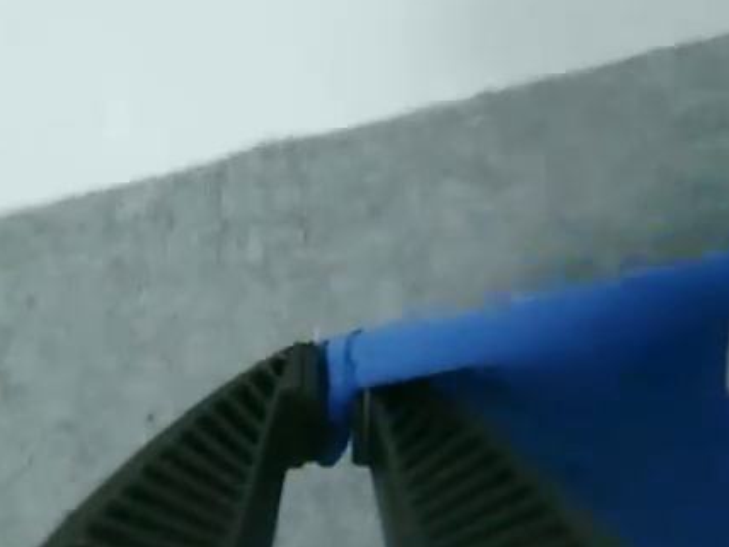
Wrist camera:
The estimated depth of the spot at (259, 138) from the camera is thirty-eight centimetres.
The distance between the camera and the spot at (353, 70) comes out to thirty-five centimetres.
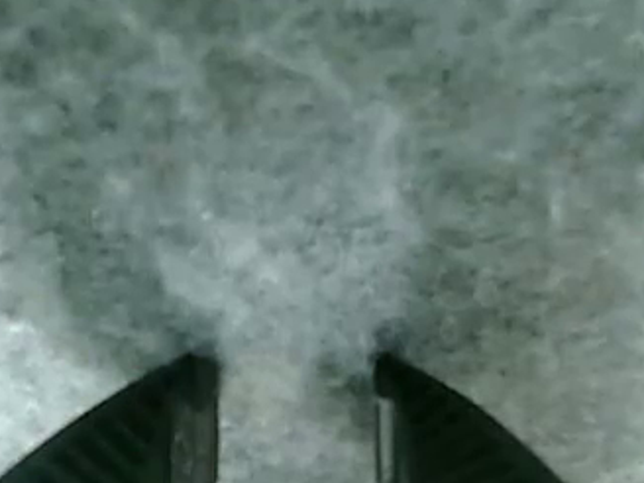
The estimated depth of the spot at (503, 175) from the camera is twelve centimetres.
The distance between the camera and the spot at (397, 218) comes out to twelve centimetres.
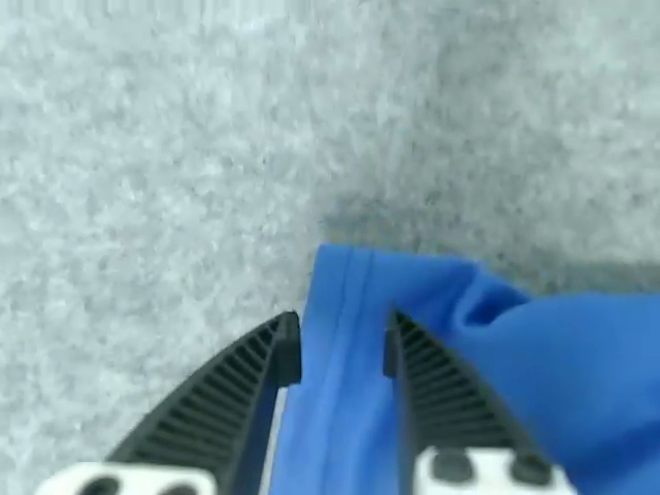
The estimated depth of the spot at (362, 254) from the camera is fifteen centimetres.
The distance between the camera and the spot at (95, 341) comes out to seventeen centimetres.
